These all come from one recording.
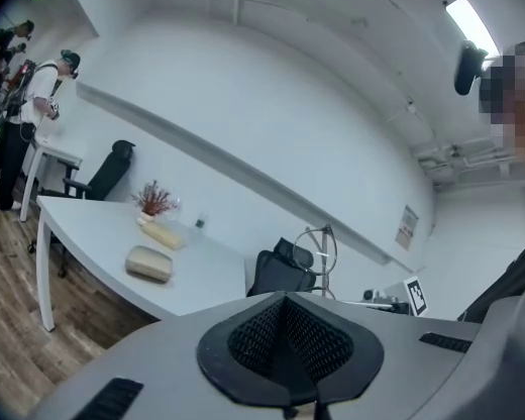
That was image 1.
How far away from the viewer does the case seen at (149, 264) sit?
From the viewpoint of this photo, the case seen at (149, 264) is 0.43 meters away.
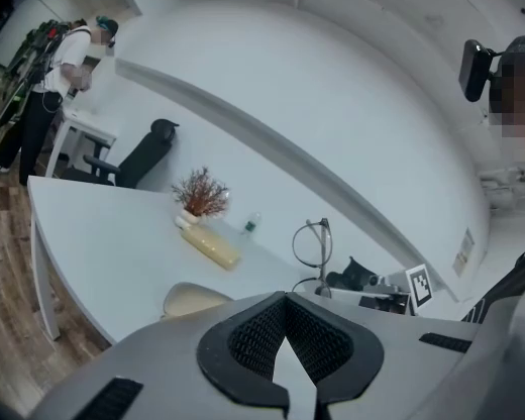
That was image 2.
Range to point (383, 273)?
The z-distance from the camera to point (383, 273) is 1.05 meters.
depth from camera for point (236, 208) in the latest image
The estimated depth of point (236, 208) in the latest image from the camera is 1.11 meters.
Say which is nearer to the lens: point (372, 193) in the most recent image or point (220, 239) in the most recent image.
Comparing point (372, 193) in the most recent image and point (220, 239) in the most recent image, the smaller distance from the camera belongs to point (220, 239) in the most recent image.
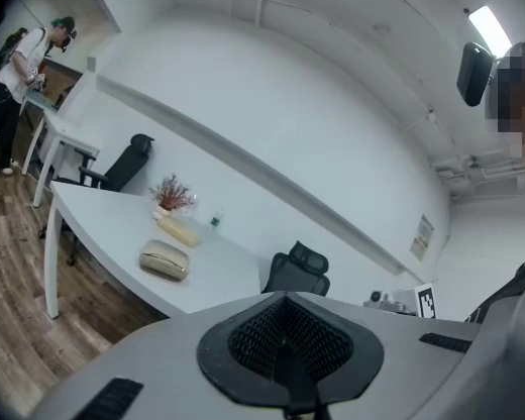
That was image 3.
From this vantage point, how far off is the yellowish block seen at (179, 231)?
From the look of it, the yellowish block seen at (179, 231) is 0.75 meters from the camera.
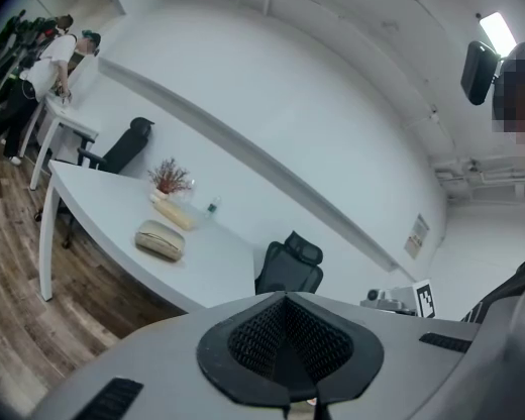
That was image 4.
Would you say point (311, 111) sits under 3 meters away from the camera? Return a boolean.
true
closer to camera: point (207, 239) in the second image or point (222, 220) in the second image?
Of point (207, 239) in the second image and point (222, 220) in the second image, nearest the camera position is point (207, 239) in the second image.
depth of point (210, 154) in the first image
Seen from the camera, point (210, 154) in the first image lies at a depth of 1.34 meters.
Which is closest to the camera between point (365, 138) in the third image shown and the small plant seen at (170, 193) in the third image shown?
From the camera's viewpoint, the closer of point (365, 138) in the third image shown and the small plant seen at (170, 193) in the third image shown is the small plant seen at (170, 193) in the third image shown.
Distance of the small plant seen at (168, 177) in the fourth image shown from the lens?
The small plant seen at (168, 177) in the fourth image shown lies at roughly 0.77 meters from the camera.
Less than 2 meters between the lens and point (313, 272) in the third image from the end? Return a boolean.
true
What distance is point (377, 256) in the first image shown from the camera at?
The distance between the camera and point (377, 256) in the first image shown comes out to 1.57 meters.
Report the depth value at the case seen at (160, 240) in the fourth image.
The z-distance from the camera to the case seen at (160, 240) in the fourth image is 0.43 meters.
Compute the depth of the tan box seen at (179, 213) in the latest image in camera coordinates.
Looking through the camera, the tan box seen at (179, 213) in the latest image is about 0.77 meters away.
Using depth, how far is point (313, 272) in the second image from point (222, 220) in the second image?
Between point (313, 272) in the second image and point (222, 220) in the second image, the distance is 0.79 meters.
